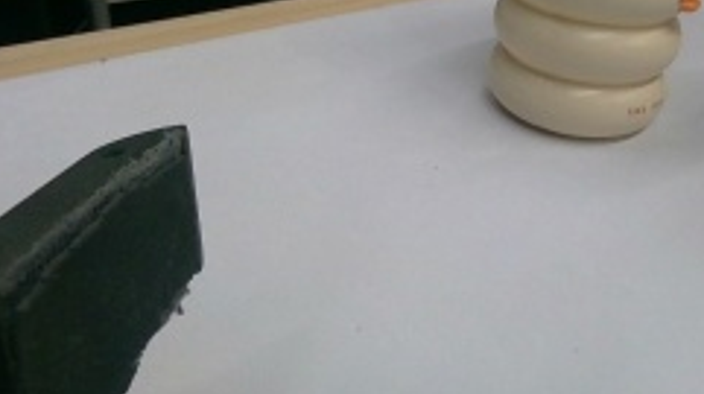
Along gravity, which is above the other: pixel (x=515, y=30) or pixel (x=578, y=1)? pixel (x=578, y=1)
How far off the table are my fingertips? roughly 11.3 centimeters
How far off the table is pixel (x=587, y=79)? roughly 4.0 centimeters
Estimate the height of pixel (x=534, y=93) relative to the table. roughly 2.5 centimeters
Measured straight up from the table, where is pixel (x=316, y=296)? roughly 0.0 centimeters
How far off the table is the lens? roughly 17.2 centimeters
